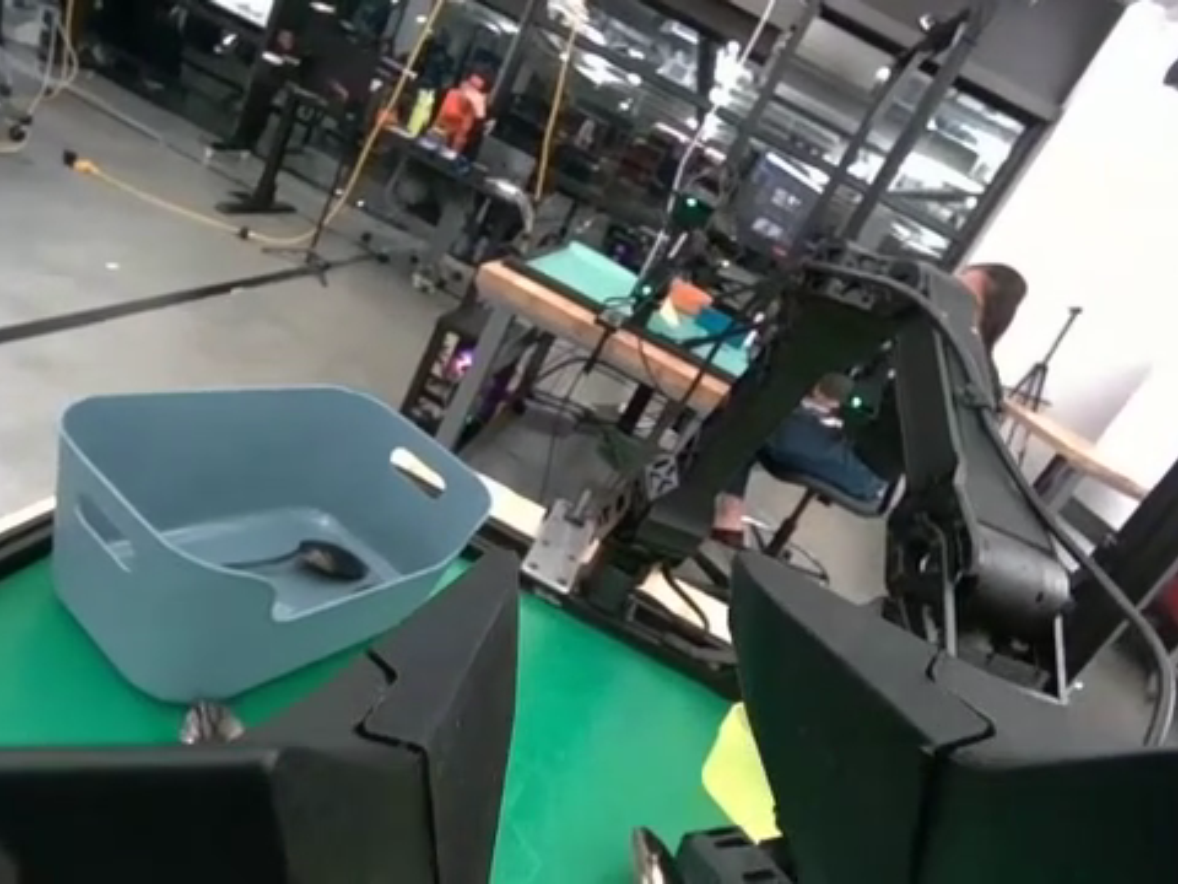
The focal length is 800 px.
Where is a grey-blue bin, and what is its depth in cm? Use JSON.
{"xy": [214, 475], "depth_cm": 58.7}
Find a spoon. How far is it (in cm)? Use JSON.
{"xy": [330, 561], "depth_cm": 62.3}
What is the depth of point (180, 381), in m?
2.416
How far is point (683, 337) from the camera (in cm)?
219.7
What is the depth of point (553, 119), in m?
4.266
